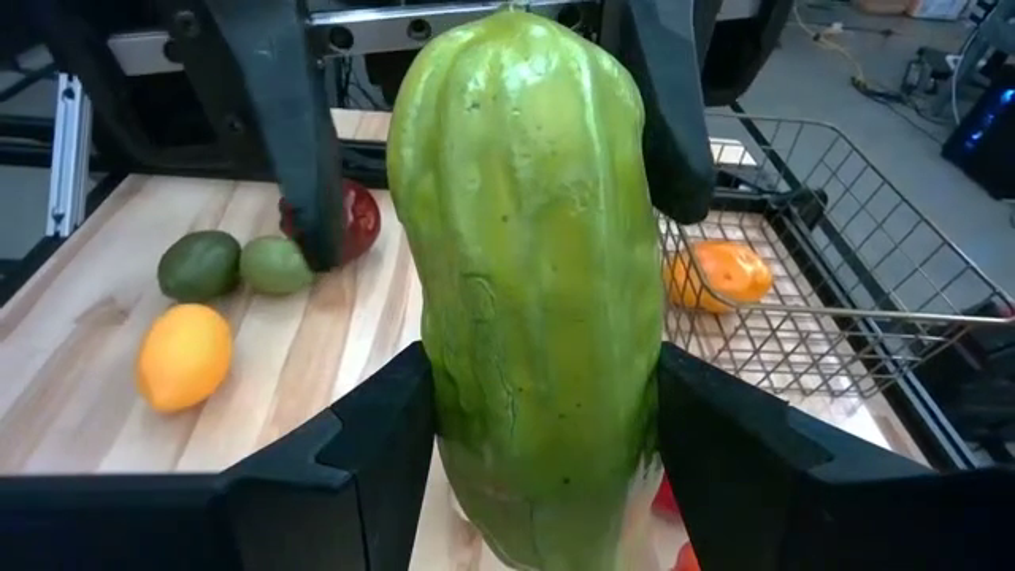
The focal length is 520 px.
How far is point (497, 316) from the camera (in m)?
0.08
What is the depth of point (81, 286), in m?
0.43
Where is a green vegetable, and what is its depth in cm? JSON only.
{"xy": [519, 187], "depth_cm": 7.5}
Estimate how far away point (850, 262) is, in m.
0.52
